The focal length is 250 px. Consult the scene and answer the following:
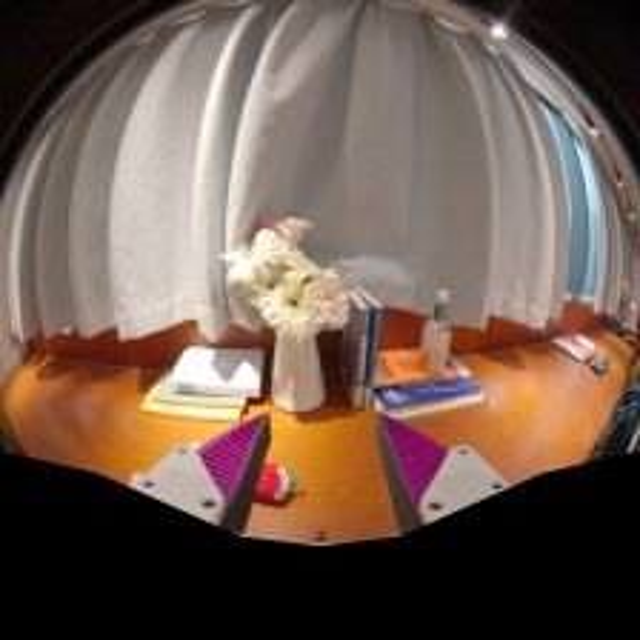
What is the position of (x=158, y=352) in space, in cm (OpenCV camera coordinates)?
(-47.9, 10.0, 62.3)

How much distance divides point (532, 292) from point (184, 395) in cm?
97.1

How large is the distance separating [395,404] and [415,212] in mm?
455

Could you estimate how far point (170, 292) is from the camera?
1.679ft

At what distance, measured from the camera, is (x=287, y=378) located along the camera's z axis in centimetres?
49.2

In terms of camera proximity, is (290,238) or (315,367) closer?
(290,238)

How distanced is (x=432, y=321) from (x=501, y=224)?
0.381 meters

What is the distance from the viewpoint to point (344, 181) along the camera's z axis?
0.496 meters

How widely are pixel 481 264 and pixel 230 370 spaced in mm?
631

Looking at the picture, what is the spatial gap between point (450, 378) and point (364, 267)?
0.351m

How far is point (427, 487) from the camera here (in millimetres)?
71

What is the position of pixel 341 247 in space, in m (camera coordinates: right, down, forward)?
(0.049, -0.170, 0.573)

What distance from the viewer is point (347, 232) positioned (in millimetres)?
557

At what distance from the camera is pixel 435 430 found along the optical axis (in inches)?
17.46

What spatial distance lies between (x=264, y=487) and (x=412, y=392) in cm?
37.8

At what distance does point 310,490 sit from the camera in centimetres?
33.2

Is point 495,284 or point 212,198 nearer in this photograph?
point 212,198

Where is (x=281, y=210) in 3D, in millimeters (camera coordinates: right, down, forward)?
(-81, -227, 483)

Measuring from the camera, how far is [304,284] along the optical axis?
1.340 ft

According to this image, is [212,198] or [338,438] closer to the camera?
[212,198]

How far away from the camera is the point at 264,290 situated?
0.397 m
